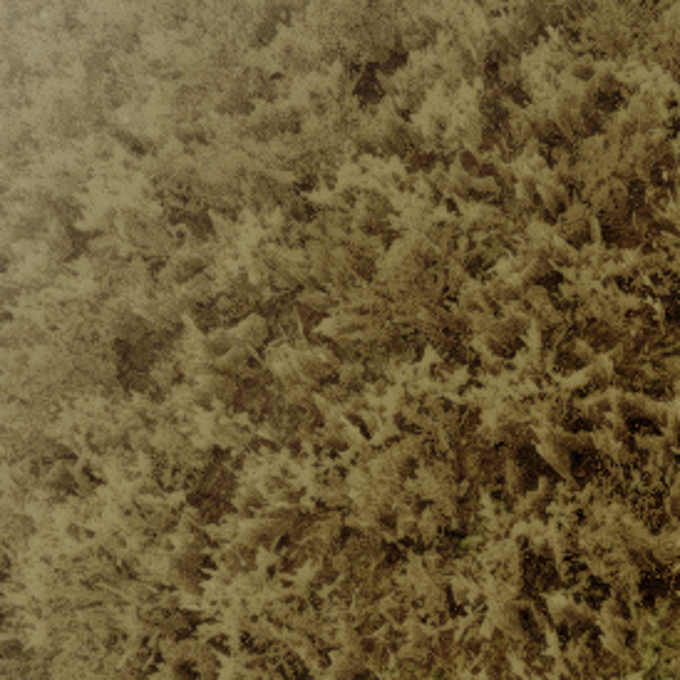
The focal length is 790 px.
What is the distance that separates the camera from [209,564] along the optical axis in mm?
4683

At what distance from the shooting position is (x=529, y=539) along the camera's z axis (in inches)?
141

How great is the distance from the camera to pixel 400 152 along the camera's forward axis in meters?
5.43

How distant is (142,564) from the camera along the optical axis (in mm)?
4500

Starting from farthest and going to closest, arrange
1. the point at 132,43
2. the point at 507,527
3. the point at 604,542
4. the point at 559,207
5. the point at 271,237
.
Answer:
the point at 132,43
the point at 271,237
the point at 559,207
the point at 507,527
the point at 604,542

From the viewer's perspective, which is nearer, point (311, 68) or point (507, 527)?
point (507, 527)

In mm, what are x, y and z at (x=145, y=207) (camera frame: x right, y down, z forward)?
(-1312, -958, 5817)

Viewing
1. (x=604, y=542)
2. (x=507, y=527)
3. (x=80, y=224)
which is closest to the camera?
(x=604, y=542)

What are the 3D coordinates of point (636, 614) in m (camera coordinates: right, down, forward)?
(1.22, 1.10, 3.17)

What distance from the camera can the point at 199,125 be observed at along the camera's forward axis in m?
6.48

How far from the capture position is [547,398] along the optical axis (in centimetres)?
393

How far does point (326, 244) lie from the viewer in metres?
4.65

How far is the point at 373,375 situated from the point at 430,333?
0.44m

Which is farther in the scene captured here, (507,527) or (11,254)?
(11,254)

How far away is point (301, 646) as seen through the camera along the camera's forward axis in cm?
391

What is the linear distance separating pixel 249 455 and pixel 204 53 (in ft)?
10.5

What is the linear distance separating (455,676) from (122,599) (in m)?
1.83

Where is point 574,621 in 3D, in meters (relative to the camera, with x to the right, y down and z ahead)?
(1.07, 1.25, 3.54)

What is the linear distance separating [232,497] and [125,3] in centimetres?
499

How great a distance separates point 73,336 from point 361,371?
6.15ft

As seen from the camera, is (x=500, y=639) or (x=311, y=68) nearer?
(x=500, y=639)

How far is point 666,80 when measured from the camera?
4075 millimetres

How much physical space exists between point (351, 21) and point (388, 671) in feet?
14.0
